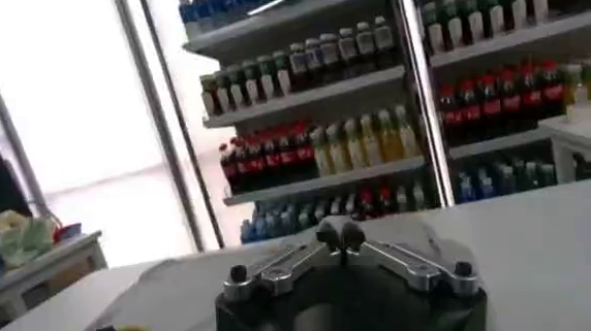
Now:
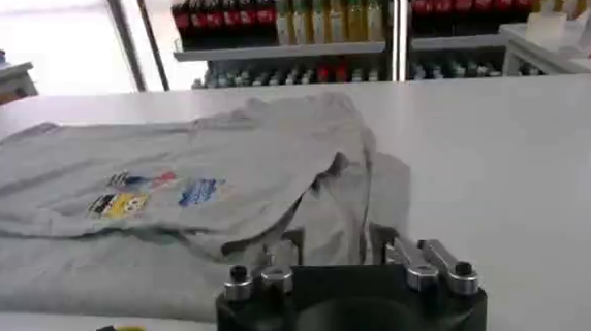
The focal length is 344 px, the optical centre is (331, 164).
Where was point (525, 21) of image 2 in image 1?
[563, 113]
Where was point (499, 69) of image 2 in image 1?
[551, 162]
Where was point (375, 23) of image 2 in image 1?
[409, 141]
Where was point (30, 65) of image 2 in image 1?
[99, 232]
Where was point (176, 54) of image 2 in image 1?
[225, 200]
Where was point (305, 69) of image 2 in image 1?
[348, 194]
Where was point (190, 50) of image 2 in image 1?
[238, 193]
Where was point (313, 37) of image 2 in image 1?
[351, 164]
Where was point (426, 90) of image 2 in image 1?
[485, 212]
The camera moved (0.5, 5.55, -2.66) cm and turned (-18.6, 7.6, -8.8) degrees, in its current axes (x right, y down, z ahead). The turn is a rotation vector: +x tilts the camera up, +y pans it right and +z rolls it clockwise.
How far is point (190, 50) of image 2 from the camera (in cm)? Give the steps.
Same point in image 1: (238, 193)
Lens distortion: small
With the camera's turn undone = (238, 193) rotated by (18.6, -7.6, 8.8) degrees = (188, 59)
Shift in y = 59 − 50 = 9 px, too small to triangulate
Estimated depth ≈ 143.6 cm
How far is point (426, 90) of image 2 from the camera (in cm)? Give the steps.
Same point in image 1: (485, 212)
Lens distortion: small
With the camera's turn undone = (485, 212) rotated by (18.6, -7.6, 8.8) degrees = (432, 119)
Shift in y = 119 − 90 = 29 px
Pixels from centre = 119 − 164 = -45 px
Depth = (focal length × move down − pixels from centre × move ahead) / shift = (344 × 5.55 − (-45) × (-2.66)) / 29 = (1909.2 − 119.7) / 29 = 1789.5 / 29 = 61.7 cm
